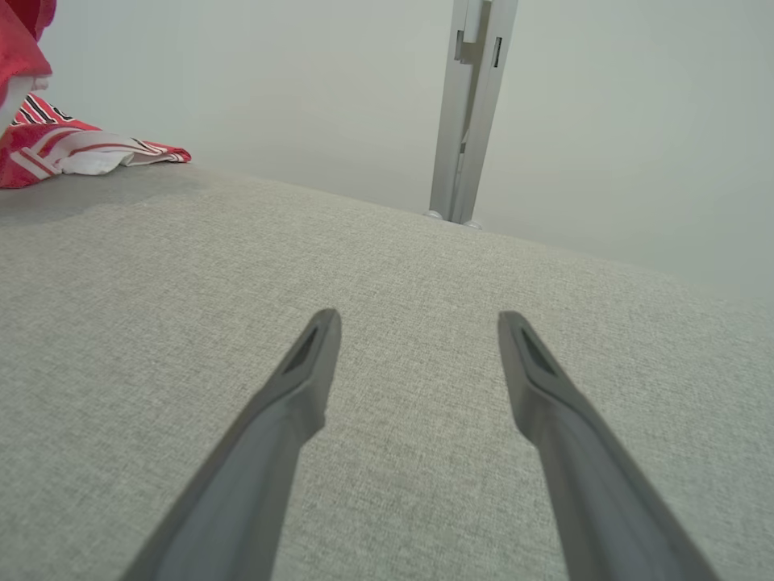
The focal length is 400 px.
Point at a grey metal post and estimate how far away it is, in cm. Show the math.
Position in the image: (469, 106)
Edge pixels: (441, 106), (494, 112)
Apparent size = √((494 − 441)² + (112 − 106)²) = 53 px
Physical size ≈ 7.7 cm
Depth = focal length × physical size / apparent size = 400 × 7.7 / 53 = 58.1 cm
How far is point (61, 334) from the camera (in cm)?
19.9
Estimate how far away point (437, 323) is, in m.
0.229
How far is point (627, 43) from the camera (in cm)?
47.5
